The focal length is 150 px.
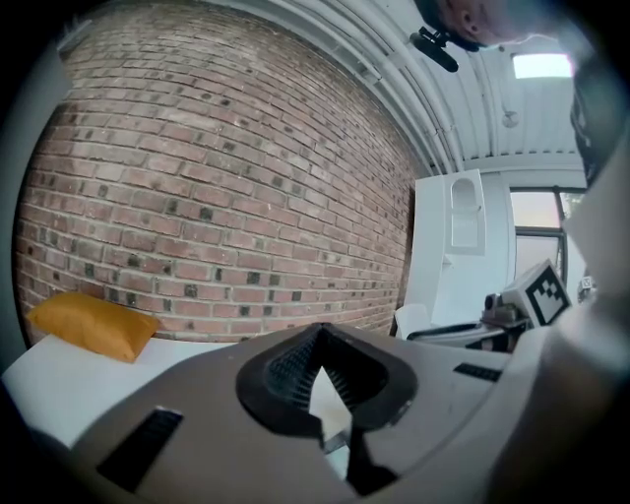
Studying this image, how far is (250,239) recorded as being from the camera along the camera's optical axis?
458mm

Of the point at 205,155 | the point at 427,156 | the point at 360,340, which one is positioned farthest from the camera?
the point at 427,156

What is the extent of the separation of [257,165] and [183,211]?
0.277 meters

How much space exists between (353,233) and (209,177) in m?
0.651

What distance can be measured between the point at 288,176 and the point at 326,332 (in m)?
0.551

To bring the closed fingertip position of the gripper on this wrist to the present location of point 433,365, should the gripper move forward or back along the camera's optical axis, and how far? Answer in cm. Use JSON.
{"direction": "back", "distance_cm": 6.8}

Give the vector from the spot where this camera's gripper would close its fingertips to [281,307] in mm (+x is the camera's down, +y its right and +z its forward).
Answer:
(161, -141, 421)

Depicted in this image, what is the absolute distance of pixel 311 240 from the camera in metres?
0.595

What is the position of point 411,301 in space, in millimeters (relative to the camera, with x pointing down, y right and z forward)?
(389, 729, 987)

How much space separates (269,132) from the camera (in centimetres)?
45.4

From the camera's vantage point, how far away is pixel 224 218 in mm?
407

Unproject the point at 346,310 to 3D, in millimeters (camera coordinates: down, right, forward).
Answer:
(316, 162, 745)

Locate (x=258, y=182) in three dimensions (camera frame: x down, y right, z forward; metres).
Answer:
(-0.232, -0.196, 0.457)

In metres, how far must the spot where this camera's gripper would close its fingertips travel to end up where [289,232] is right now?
0.457

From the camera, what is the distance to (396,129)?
41.45 inches

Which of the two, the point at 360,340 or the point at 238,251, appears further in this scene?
the point at 238,251

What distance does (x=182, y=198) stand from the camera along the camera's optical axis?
0.329 meters

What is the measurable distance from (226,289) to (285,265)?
8.59 inches

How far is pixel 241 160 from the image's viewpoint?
416 millimetres

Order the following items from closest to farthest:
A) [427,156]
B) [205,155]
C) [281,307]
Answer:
1. [205,155]
2. [281,307]
3. [427,156]

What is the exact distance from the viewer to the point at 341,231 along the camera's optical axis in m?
0.686

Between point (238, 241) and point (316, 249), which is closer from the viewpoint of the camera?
point (238, 241)

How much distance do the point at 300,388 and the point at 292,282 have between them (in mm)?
492

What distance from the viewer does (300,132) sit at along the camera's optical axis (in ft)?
1.733

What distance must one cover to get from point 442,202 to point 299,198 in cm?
112.0

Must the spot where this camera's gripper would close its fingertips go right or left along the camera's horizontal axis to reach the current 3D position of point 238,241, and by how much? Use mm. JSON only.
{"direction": "left", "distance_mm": 253}
